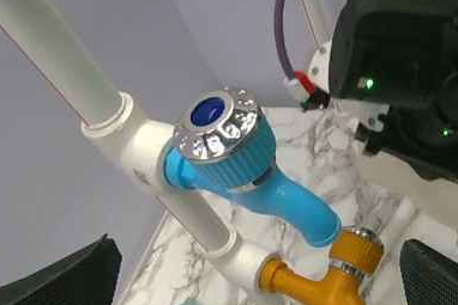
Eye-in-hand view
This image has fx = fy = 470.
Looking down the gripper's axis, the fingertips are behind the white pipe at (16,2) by 106 millimeters.
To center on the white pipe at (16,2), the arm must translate left.
